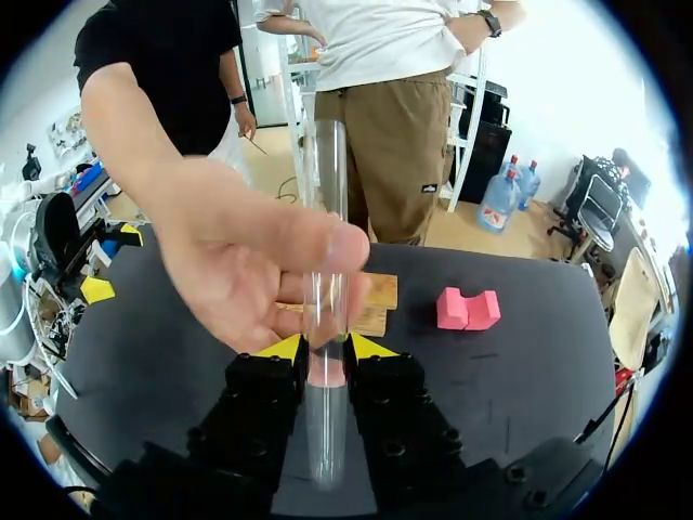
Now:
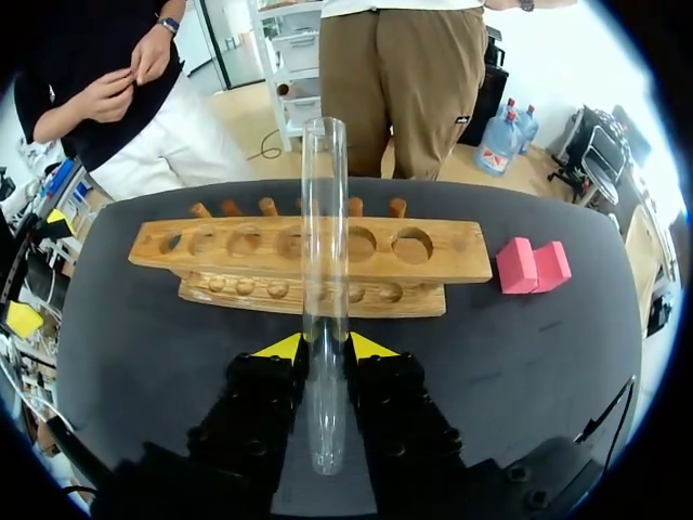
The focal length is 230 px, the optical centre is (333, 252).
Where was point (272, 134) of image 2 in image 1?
[289, 181]
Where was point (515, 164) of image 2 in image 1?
[514, 220]
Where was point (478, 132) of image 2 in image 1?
[480, 190]
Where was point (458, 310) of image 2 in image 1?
[398, 335]
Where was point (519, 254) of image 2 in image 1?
[447, 299]
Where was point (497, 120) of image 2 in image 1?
[498, 178]
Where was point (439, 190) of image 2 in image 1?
[401, 252]
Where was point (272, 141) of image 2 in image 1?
[289, 187]
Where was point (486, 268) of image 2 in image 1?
[393, 301]
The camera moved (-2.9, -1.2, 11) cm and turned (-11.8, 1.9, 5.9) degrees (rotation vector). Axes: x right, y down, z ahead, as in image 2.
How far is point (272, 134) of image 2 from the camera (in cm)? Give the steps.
In image 1: (289, 181)
Lens distortion: too large to triangulate
Depth ≈ 160.5 cm
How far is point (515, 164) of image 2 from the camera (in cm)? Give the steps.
In image 1: (514, 220)
Lens distortion: too large to triangulate
Depth ≈ 125.3 cm
